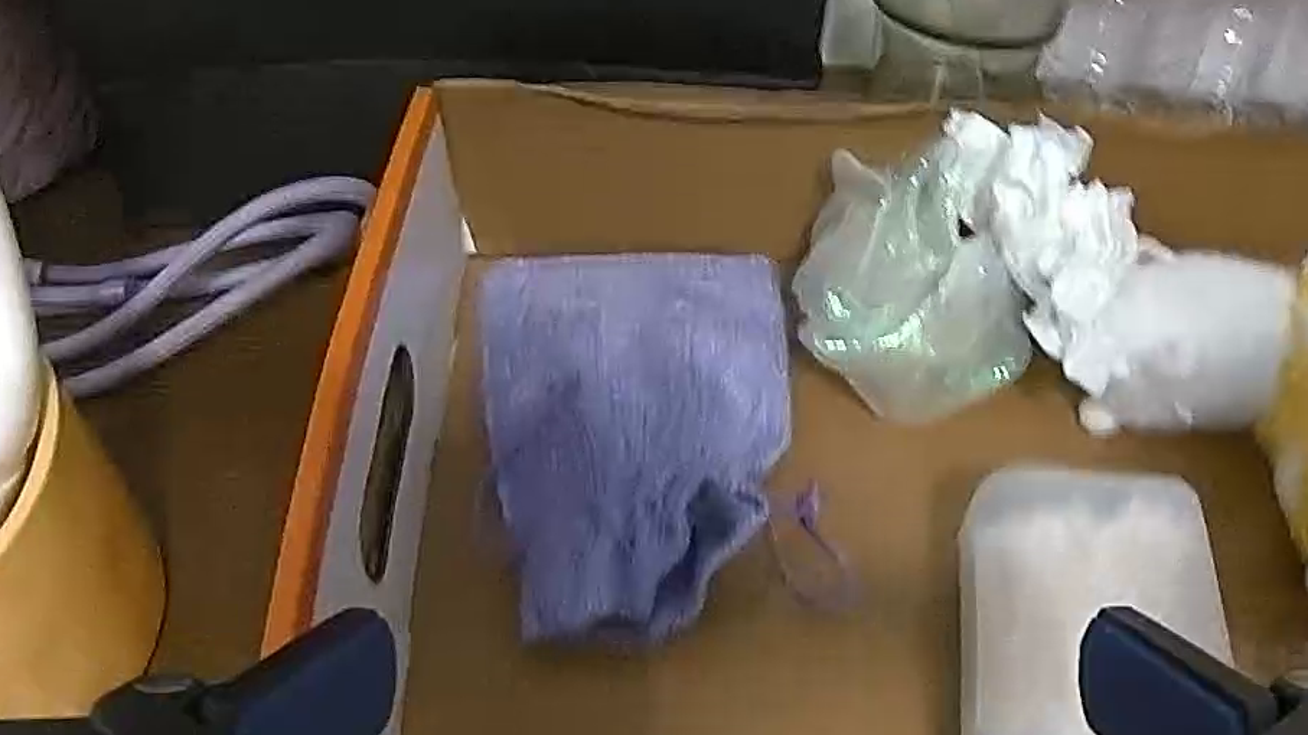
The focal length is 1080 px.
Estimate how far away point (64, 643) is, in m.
0.216
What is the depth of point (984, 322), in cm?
29.7
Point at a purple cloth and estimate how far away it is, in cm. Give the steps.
Location: (638, 405)
Edge pixels: (491, 454), (786, 442)
Apparent size = sqrt((786 - 491)**2 + (454 - 442)**2) = 295 px
Actual size ~ 8.3 cm
Distance = focal length * actual size / apparent size = 1080 * 8.3 / 295 = 30.4 cm
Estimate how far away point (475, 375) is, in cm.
32.0
